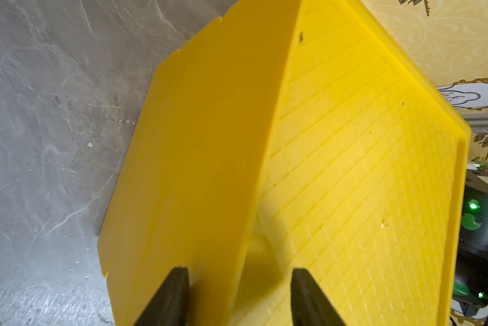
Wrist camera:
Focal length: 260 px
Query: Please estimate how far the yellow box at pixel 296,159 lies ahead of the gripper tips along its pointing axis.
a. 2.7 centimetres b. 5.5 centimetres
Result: a
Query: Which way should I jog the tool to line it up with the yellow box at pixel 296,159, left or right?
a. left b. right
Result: b
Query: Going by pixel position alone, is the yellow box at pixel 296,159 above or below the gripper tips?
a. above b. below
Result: a
